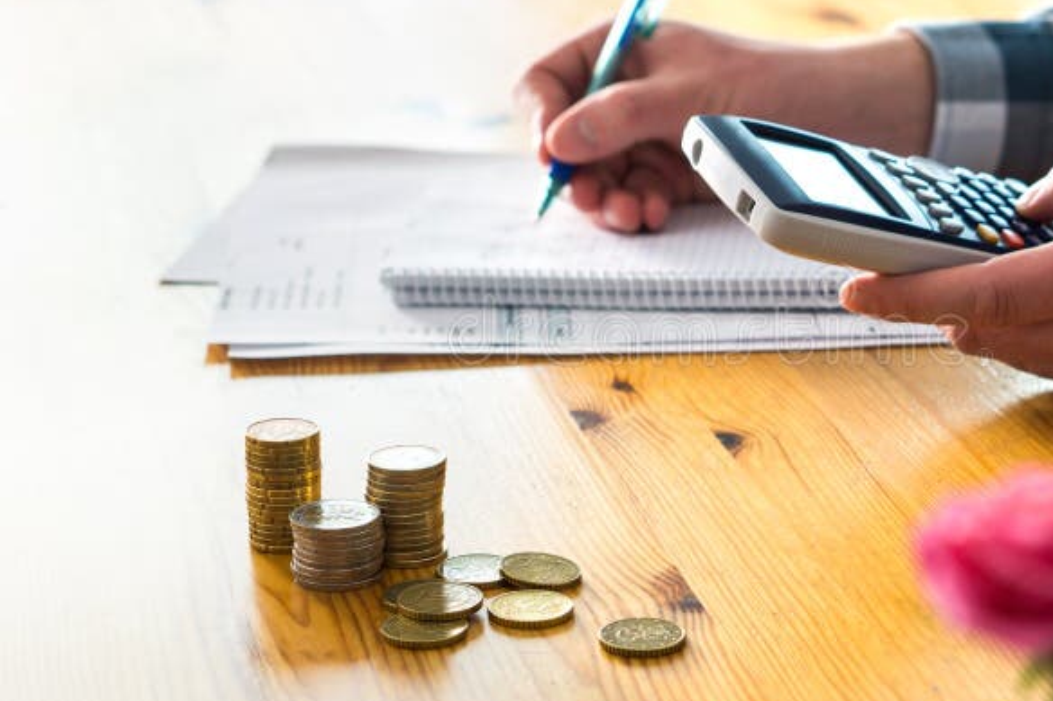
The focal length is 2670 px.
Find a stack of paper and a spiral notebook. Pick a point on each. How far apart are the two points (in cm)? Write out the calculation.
Stack of paper: at (446, 208), depth: about 110.3 cm
Spiral notebook: at (608, 265), depth: about 103.2 cm
Gap across the image: about 7.4 cm
Depth gap = 110.3 - 103.2 = 7.1 cm
Total distance = sqrt(gap across the image^2 + depth gap^2) = sqrt(7.4^2 + 7.1^2) = 10.3 cm
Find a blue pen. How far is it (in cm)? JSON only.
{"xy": [622, 38], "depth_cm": 110.1}
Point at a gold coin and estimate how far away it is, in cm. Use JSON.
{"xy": [421, 633], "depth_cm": 78.5}
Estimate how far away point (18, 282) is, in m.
1.005
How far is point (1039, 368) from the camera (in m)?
0.942
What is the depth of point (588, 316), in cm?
100.3
